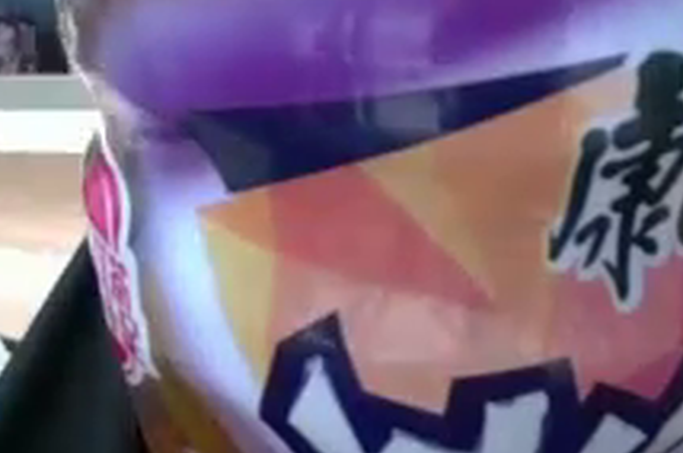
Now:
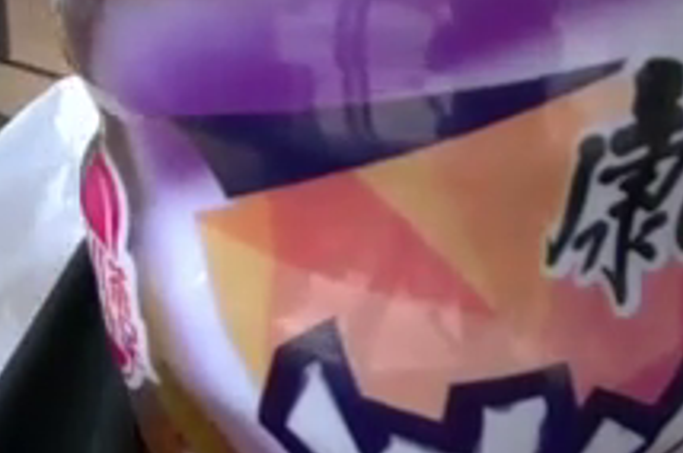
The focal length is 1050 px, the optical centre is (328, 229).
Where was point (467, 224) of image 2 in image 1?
moved
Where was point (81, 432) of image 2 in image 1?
on the gripper
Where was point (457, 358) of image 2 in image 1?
moved
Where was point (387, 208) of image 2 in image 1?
moved
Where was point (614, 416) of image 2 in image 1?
on the gripper
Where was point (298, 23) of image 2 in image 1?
moved
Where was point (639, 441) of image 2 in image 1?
on the gripper
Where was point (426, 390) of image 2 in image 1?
moved
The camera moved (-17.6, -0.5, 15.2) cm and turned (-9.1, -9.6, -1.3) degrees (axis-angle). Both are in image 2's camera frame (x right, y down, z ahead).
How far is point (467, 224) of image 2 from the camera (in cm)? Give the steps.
Same point in image 1: it moved, so can't triangulate
Depth by eye ≈ 6.3 cm
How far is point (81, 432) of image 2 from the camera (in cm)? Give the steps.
Same point in image 1: it moves with the camera, so can't triangulate
Depth by eye ≈ 8.8 cm
